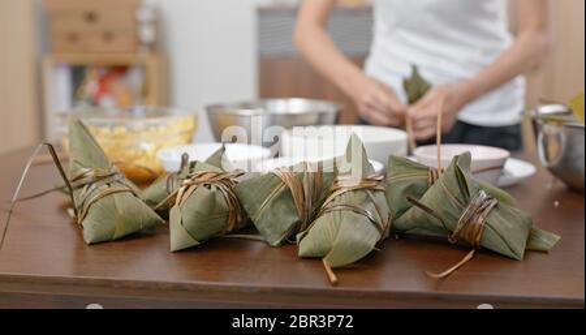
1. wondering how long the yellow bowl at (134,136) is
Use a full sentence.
In the real world, the longest dimension of the yellow bowl at (134,136) is about 0.2 metres.
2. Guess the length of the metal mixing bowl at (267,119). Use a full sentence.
Judging from the image, the metal mixing bowl at (267,119) is about 0.2 metres long.
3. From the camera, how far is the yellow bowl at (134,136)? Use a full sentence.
From the look of it, the yellow bowl at (134,136) is 1.7 metres from the camera.
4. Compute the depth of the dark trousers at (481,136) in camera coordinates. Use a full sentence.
From the look of it, the dark trousers at (481,136) are 2.2 metres from the camera.
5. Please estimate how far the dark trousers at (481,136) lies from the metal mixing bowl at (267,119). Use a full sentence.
The 3D distance between the dark trousers at (481,136) and the metal mixing bowl at (267,119) comes to 0.6 metres.
